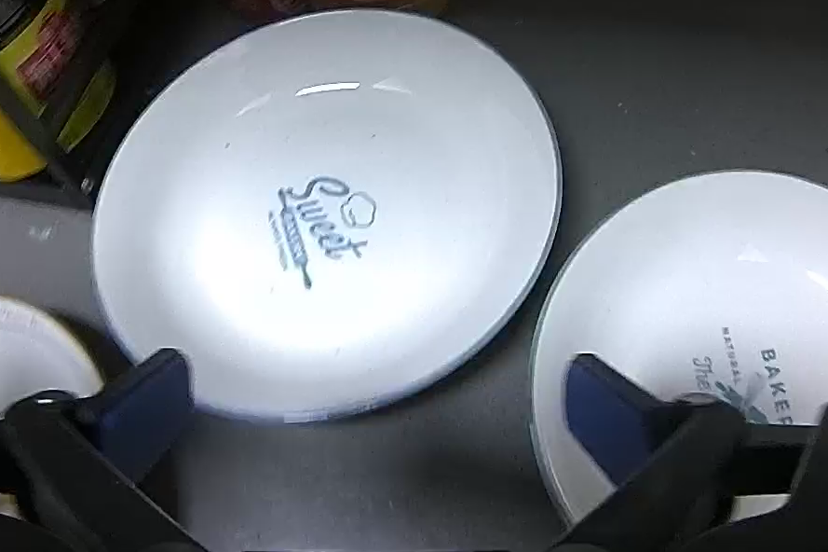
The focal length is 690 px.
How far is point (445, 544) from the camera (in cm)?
22.4
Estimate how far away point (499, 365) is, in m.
0.257
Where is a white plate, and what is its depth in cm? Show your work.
Location: (330, 211)
Endpoints: (96, 280), (557, 150)
Size in pixels = √((557 − 96)² + (280 − 150)²) = 479 px
Actual size ≈ 19.6 cm
Distance = focal length × actual size ÷ size in pixels = 690 × 19.6 ÷ 479 = 28.2 cm
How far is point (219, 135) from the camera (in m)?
0.324
